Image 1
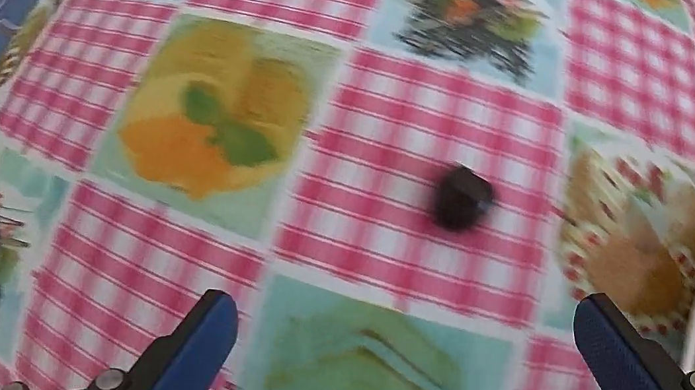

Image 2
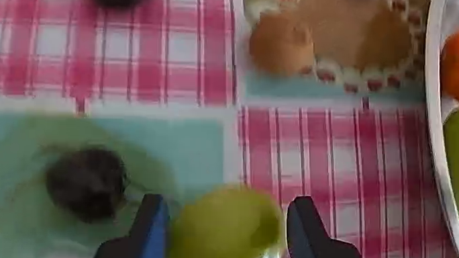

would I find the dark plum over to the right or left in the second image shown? Left.
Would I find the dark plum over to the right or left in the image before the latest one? Right.
